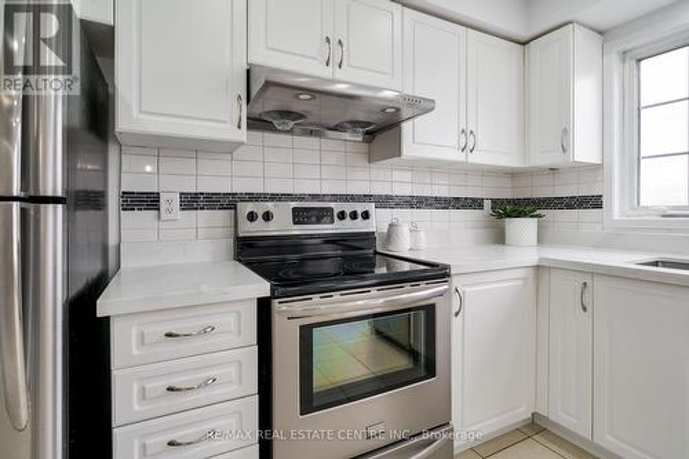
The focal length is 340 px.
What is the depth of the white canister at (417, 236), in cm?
194.0
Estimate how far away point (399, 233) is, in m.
1.865
